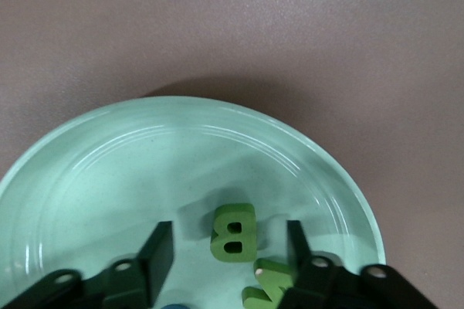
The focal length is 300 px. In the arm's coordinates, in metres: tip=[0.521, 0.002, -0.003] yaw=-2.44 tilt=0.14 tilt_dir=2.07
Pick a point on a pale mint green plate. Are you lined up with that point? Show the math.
Pale mint green plate: pixel (131, 165)
Going straight down, the gripper lands at: (229, 233)
Error right in the image ≈ -0.049 m
Error up in the image ≈ 0.041 m
Image right, in the arm's axes = (cos(yaw), sin(yaw)) = (cos(-2.44), sin(-2.44)) = (-0.764, -0.645)
Image up, in the arm's axes = (-sin(yaw), cos(yaw)) = (0.645, -0.764)
Move = error right · image right + error up · image up = -0.049 · (-0.764, -0.645) + 0.041 · (0.645, -0.764) = (0.064, 0.000) m
New position = tip + move = (0.521, 0.002) + (0.064, 0.000) = (0.585, 0.002) m
Distance to move = √(0.064² + 0.000²) = 0.064 m
Lined up (within 0.02 m)? 0.064 ≥ 0.02, so no
